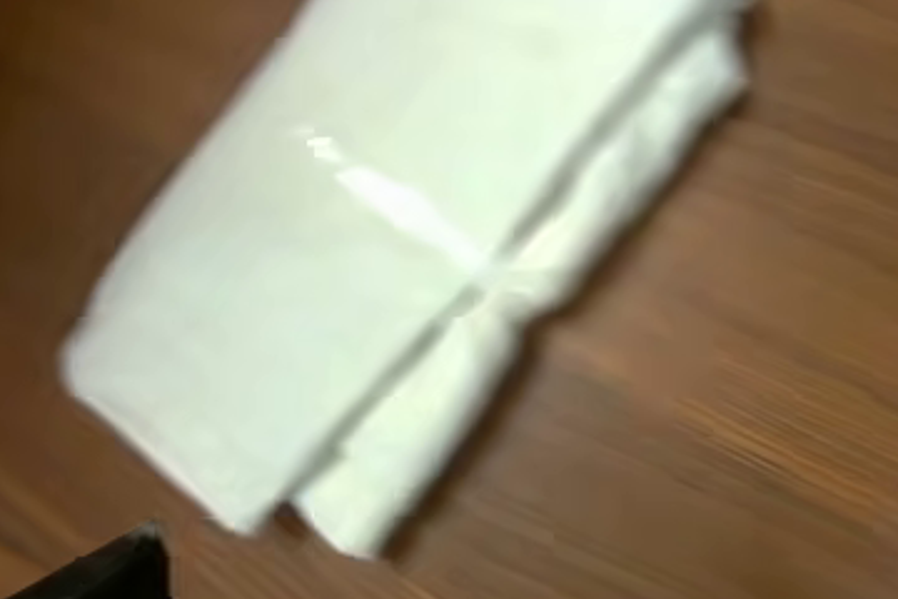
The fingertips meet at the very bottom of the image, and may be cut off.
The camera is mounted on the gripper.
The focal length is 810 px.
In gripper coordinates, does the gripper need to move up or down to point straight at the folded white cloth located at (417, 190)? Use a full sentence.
To aim directly at the folded white cloth located at (417, 190), the end effector must shift, in its own frame, down.
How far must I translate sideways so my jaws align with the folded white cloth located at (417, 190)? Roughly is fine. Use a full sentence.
I need to move sideways to line up with the folded white cloth located at (417, 190), and the move is 6 cm to the left.
